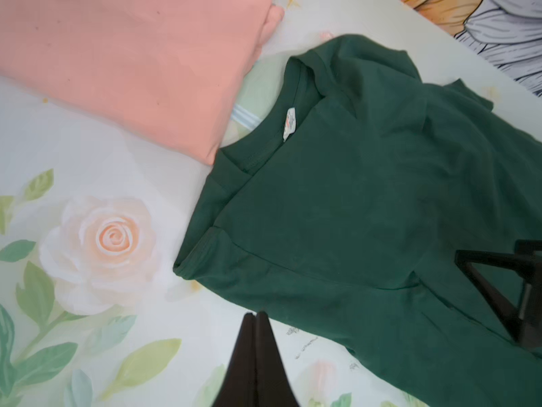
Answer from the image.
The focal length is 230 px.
Euclidean the point at (361,41)–the folded peach t-shirt at (116,71): 287 millimeters.
camera depth of the folded peach t-shirt at (116,71): 193 millimeters.
range the point at (18,65) to the point at (237,329): 282 millimeters.
range the point at (239,157) to the point at (511,105): 419 millimeters.
sensor-to-point at (319,312) distance: 224 millimeters.
the point at (361,41) depth estimate: 295 millimeters.
